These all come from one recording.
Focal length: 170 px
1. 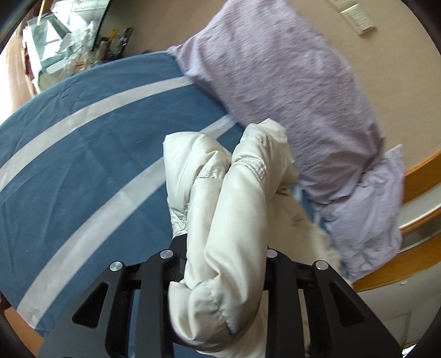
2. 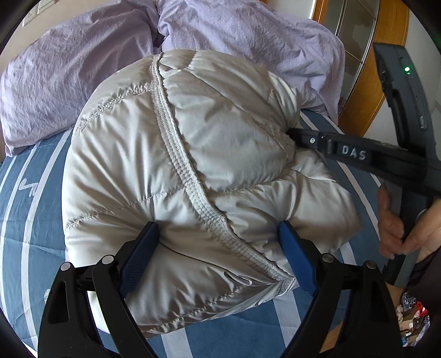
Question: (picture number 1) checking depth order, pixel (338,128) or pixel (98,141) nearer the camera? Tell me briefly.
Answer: The nearer one is pixel (98,141).

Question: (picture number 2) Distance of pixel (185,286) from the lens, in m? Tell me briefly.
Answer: That's 0.091 m.

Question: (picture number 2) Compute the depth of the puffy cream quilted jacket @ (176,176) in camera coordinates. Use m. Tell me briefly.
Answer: Roughly 0.105 m.

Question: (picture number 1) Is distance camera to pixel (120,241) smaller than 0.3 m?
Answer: Yes.

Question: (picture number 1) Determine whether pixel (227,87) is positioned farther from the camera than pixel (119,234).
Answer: Yes.

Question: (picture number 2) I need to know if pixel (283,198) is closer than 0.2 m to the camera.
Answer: Yes.

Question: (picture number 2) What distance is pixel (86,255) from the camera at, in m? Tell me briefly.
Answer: That's 0.082 m.

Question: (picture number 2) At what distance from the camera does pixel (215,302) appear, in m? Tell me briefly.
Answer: 0.094 m or so.

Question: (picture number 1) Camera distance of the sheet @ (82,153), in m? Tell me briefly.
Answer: Maybe 0.162 m.

